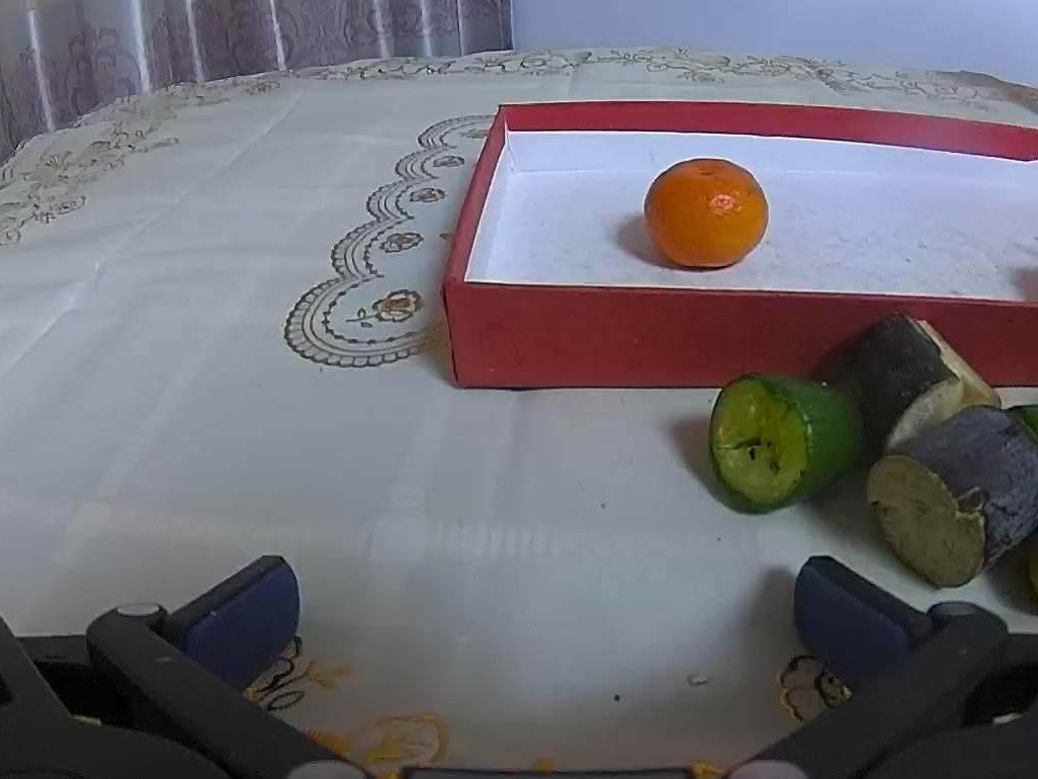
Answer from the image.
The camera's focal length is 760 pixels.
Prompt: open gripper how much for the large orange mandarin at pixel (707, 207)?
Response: Around 4.5 cm across.

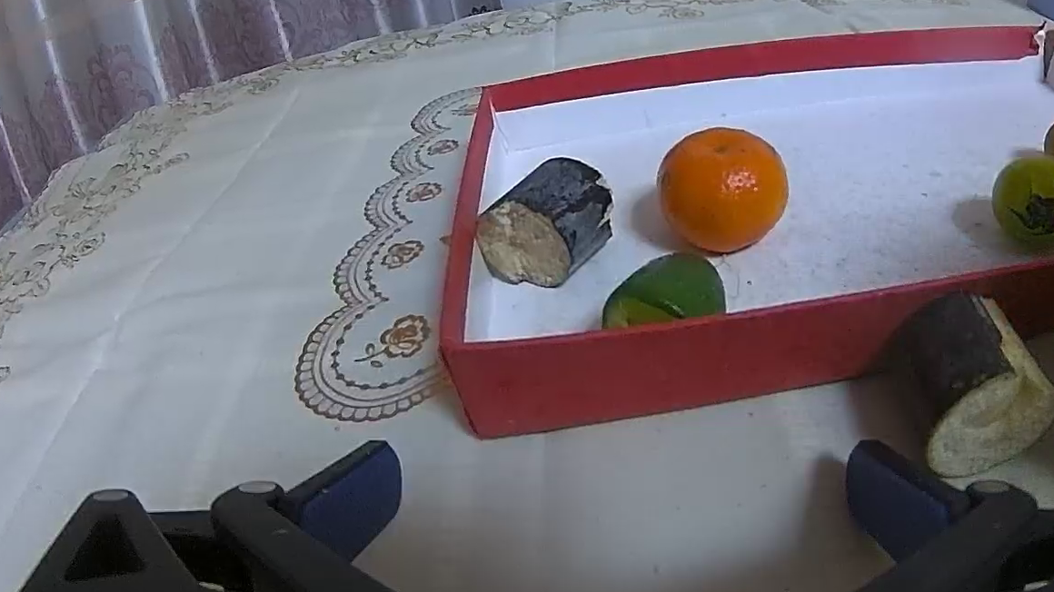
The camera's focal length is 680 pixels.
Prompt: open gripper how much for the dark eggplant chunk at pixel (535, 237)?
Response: Around 3.2 cm across.

